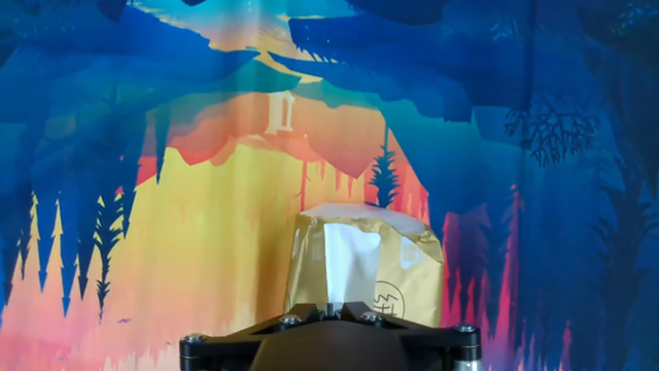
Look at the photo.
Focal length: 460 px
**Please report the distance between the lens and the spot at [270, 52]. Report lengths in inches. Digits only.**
12.9

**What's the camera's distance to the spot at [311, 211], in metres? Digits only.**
0.311

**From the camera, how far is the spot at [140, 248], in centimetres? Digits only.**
32.6

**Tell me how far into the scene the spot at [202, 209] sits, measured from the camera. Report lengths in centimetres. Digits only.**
32.7

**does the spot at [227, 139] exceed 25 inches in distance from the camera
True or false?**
false

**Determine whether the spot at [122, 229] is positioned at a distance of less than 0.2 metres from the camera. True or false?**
false

